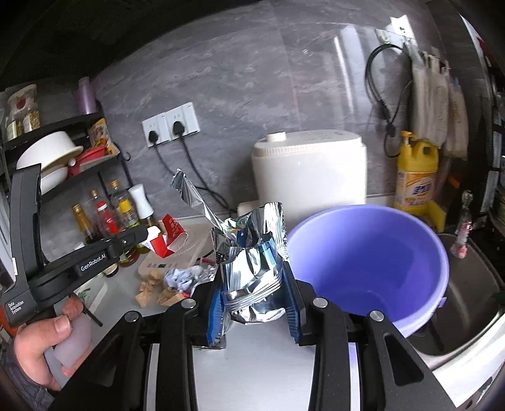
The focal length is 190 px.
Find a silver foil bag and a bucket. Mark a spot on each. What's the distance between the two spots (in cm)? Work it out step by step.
Silver foil bag: at (255, 276), depth: about 9.8 cm
Bucket: at (367, 259), depth: about 26.4 cm
Difference in the image plane: about 18.4 cm
Depth difference = 26.4 - 9.8 = 16.6 cm
Distance = sqrt(difference in the image plane^2 + depth difference^2) = sqrt(18.4^2 + 16.6^2) = 24.8 cm
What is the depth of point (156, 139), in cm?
47.7
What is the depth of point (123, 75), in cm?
38.3
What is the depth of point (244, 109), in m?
0.434
